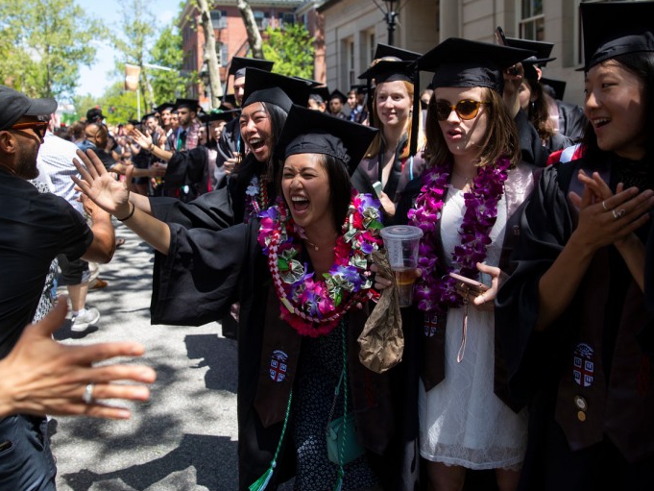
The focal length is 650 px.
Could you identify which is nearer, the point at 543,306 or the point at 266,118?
the point at 543,306

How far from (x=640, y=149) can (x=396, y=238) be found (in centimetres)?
91

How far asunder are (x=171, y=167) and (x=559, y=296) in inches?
228

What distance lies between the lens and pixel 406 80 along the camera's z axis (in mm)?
5100

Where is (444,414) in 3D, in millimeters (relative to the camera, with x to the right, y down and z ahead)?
(497, 719, 2801)

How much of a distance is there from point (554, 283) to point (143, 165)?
1121cm

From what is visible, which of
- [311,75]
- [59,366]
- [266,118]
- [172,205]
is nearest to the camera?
[59,366]

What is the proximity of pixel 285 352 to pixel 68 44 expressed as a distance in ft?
154

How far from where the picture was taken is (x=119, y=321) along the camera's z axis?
726 centimetres

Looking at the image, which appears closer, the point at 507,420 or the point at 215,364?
the point at 507,420

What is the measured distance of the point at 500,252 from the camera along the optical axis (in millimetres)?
2771

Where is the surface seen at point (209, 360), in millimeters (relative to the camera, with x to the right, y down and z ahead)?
(-1086, 1067, 5970)

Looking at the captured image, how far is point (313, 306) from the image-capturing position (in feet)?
9.47

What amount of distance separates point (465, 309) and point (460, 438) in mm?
538

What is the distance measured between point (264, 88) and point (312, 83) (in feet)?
1.27

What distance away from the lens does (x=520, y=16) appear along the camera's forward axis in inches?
506

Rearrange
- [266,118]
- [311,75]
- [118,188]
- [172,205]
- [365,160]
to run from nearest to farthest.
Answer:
[118,188] → [172,205] → [266,118] → [365,160] → [311,75]

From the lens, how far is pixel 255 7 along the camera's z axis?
56642mm

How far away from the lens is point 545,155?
10.9 ft

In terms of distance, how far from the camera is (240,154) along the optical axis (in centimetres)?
551

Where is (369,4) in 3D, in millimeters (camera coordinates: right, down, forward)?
(1294, -7444, 20212)

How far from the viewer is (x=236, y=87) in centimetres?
674

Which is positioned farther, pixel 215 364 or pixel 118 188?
pixel 215 364
